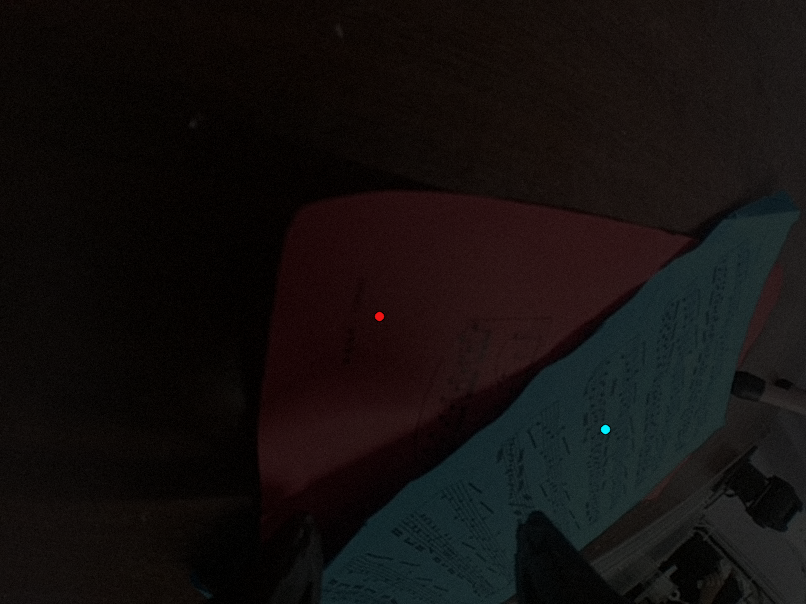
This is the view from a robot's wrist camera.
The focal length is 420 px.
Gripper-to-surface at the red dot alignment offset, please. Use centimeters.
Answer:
left by 0.8 cm, up by 5.1 cm
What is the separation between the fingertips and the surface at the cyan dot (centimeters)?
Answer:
10.7 cm
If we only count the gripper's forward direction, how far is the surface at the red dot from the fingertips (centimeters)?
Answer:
1.4 cm
